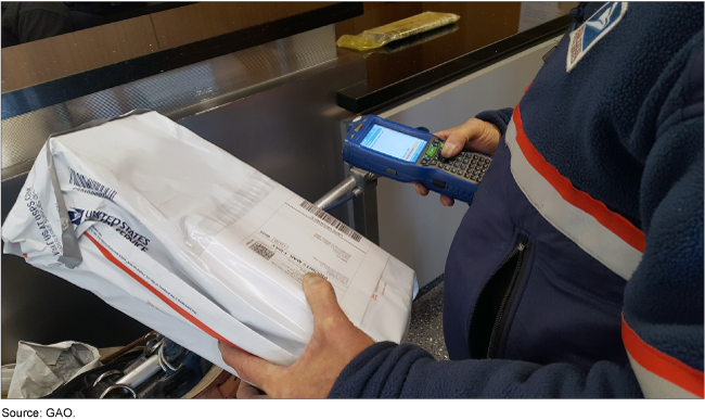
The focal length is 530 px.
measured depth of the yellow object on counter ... 906 mm
